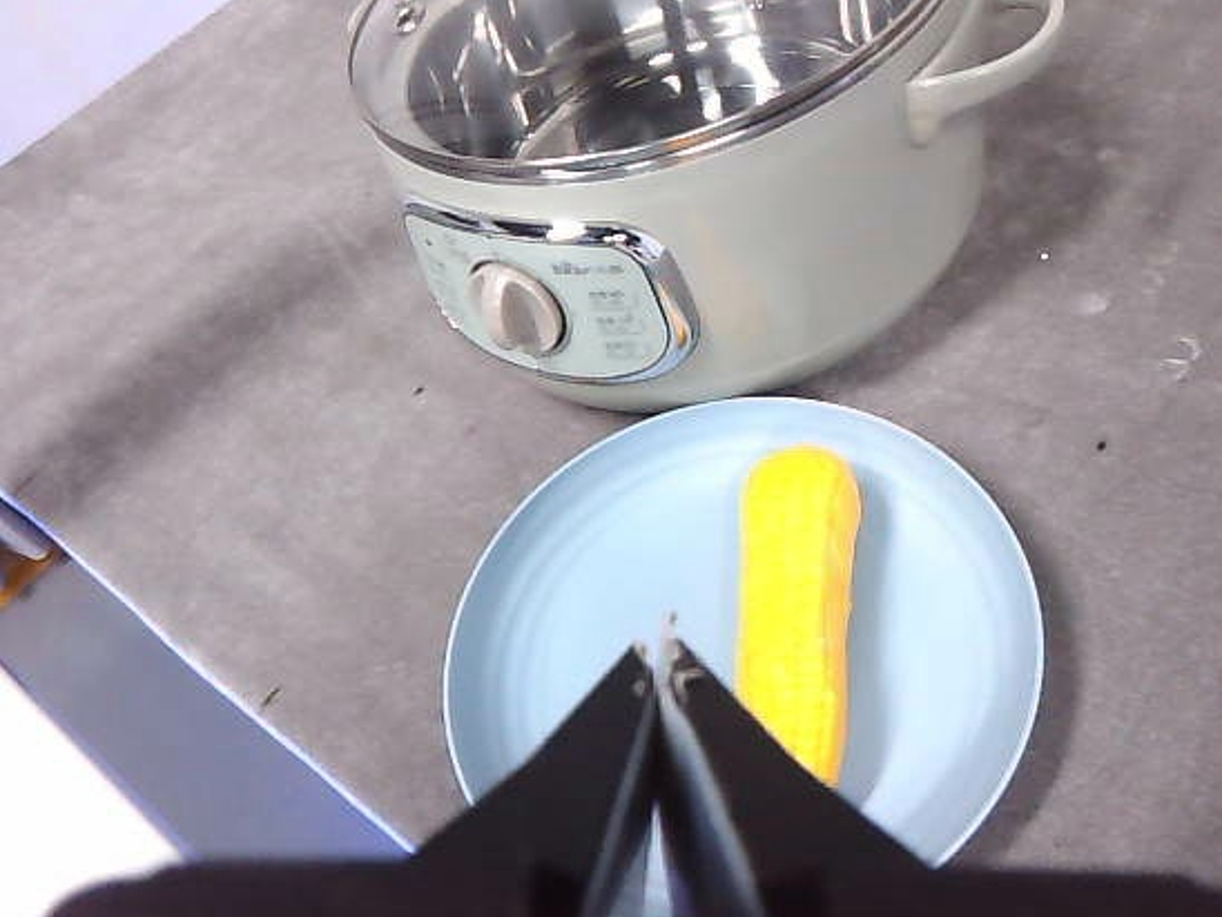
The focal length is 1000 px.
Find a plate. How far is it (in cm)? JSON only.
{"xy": [625, 543], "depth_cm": 38.7}
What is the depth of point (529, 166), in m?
0.326
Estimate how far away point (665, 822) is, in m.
0.112
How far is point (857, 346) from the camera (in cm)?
39.7
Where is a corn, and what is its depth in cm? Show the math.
Location: (803, 494)
Opposite edges: (741, 610), (848, 617)
Size in the image = sqrt((848 - 741)**2 + (617 - 610)**2) = 107 px
Actual size ~ 3.5 cm
Distance from the camera = focal length * actual size / size in the image = 1000 * 3.5 / 107 = 32.7 cm
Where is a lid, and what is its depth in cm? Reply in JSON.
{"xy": [505, 59], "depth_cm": 45.0}
